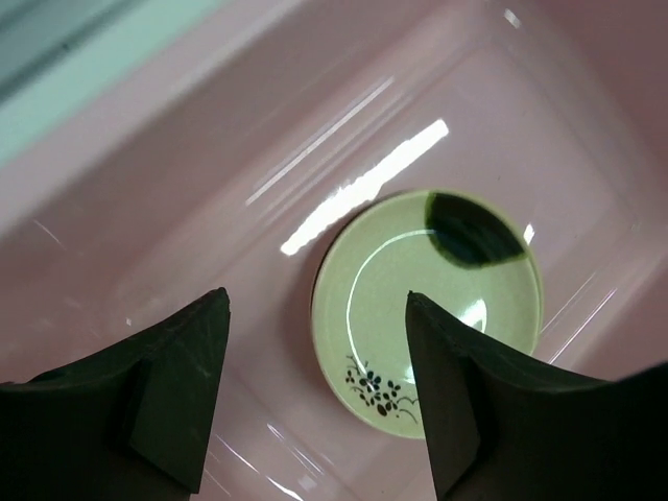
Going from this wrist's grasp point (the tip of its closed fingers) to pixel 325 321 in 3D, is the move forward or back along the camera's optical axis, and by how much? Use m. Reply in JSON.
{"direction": "forward", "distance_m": 0.104}

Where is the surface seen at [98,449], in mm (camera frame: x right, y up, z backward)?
(-39, -32, -66)

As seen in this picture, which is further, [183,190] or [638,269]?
[638,269]

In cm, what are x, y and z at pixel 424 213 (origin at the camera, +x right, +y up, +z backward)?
(5.6, 2.4, -26.5)

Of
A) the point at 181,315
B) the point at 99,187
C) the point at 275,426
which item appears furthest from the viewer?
the point at 275,426

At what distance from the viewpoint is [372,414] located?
0.255 meters

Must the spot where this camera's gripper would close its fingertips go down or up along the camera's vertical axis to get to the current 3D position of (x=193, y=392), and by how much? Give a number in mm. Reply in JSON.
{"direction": "down", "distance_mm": 20}

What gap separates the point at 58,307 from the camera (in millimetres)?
237

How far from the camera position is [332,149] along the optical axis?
0.272 m

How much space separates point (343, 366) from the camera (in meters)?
0.257

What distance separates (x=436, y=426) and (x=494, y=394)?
44mm

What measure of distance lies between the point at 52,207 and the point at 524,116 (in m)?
0.322

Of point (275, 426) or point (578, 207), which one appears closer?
point (275, 426)

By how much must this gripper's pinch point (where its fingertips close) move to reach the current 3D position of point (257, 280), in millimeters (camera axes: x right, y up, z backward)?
(-45, 0, -113)

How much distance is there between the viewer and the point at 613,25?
311mm

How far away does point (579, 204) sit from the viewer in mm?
314

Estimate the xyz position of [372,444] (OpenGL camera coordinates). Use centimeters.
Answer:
(2.3, -13.2, -27.8)

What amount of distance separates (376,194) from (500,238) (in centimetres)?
8.8

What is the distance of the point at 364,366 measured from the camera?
26.4 centimetres

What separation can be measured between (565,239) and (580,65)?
0.446 ft

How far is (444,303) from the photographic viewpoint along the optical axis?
0.900 ft

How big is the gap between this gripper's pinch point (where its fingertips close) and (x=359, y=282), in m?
0.116

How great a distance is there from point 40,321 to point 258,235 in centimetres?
13.5

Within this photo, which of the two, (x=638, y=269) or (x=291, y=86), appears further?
(x=638, y=269)

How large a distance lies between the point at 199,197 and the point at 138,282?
0.207 feet

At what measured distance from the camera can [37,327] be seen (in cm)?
23.5

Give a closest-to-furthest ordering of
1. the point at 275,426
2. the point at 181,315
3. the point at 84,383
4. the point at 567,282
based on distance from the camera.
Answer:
the point at 84,383 → the point at 181,315 → the point at 275,426 → the point at 567,282
